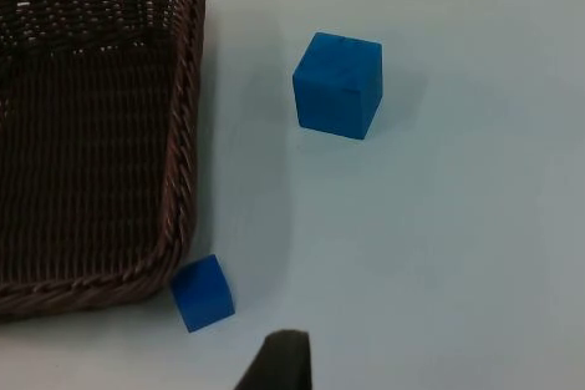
### If a list named the large blue block at pixel (339, 84) as the bulky one and the small blue block at pixel (202, 293) as the compact one, would the list contain an error?
[A] no
[B] yes
[A]

### If the camera turned toward the small blue block at pixel (202, 293) and badly overshot, from which edge of the view would the small blue block at pixel (202, 293) leave, left or right?
[A] right
[B] left
[A]

### If the items were numbered upward starting from the bottom of the picture, which of the small blue block at pixel (202, 293) or the large blue block at pixel (339, 84) gets the larger number?
[A] the small blue block
[B] the large blue block
[B]

### If an opening were sized for the large blue block at pixel (339, 84) but the small blue block at pixel (202, 293) needed to pass through, would it be too wide or too narrow?
[A] too wide
[B] too narrow
[A]

### If a sheet were pulled sideways across the picture so it covered the large blue block at pixel (339, 84) before the small blue block at pixel (202, 293), which side would it come from, left or right?
[A] right
[B] left
[A]

